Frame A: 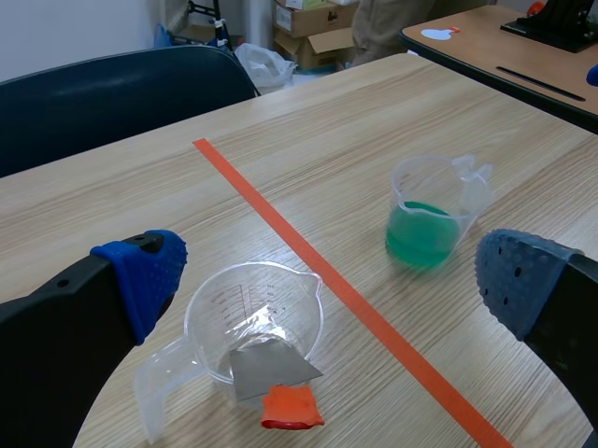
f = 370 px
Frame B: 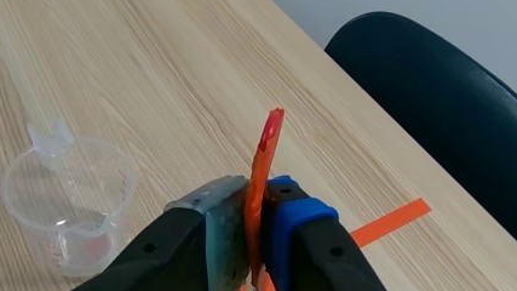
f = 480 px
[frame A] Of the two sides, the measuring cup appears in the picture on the right.
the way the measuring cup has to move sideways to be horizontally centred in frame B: right.
